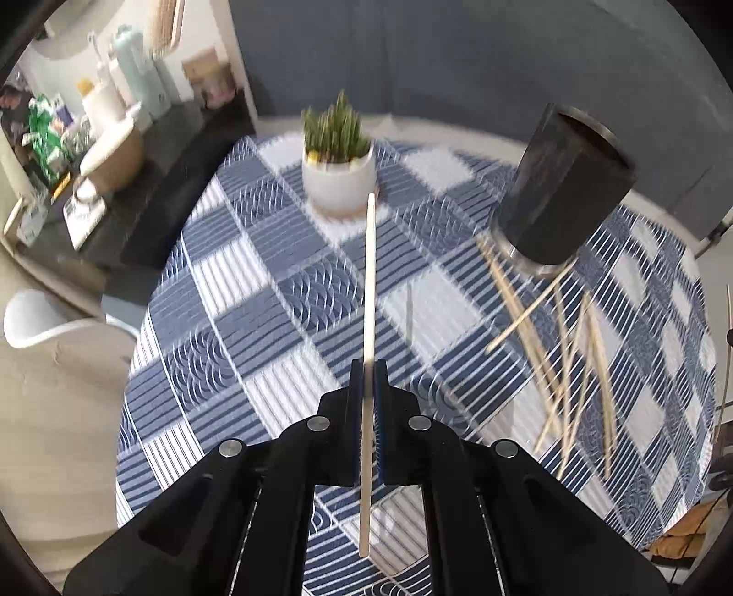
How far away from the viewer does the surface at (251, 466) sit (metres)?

The depth is 0.062 m.

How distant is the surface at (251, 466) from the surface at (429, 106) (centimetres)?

Roughly 47.8 cm in a straight line.

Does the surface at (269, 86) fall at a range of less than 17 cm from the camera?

no

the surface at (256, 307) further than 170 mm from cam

yes

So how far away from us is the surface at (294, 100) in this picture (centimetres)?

It's 37.6 cm away.

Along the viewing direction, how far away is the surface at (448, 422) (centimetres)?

Looks like 22.2 cm.

